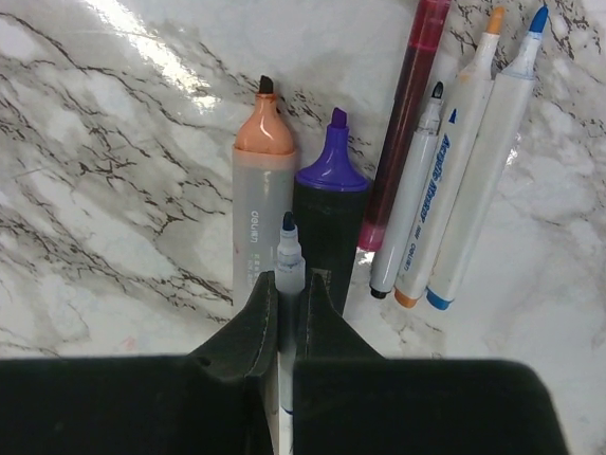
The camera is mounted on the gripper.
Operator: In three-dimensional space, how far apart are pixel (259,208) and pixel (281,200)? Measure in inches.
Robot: Straight line: 0.4 inches.
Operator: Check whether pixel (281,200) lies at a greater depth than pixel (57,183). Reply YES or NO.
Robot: NO
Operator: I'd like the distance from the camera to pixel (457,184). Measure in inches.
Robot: Roughly 5.8 inches from the viewpoint.
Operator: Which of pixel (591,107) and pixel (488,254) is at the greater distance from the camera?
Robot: It would be pixel (488,254).
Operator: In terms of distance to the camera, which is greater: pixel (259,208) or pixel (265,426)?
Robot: Pixel (259,208) is the farther one.
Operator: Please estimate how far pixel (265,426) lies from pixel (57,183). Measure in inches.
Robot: About 6.4 inches apart.
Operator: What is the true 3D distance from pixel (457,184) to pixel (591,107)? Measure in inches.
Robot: Estimated: 2.0 inches.
